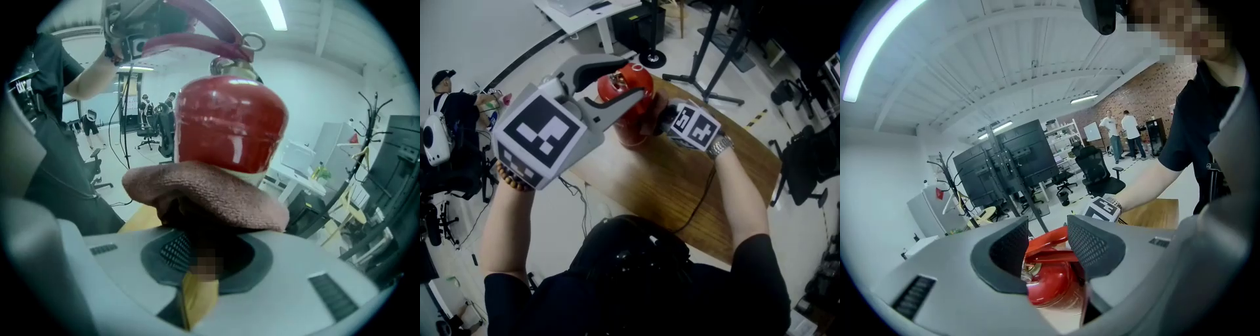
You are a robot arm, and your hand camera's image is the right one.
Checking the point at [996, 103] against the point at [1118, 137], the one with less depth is the point at [996, 103].
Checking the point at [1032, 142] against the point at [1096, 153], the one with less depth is the point at [1032, 142].
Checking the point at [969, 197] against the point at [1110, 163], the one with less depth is the point at [969, 197].
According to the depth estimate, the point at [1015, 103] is 2.65m from the camera.
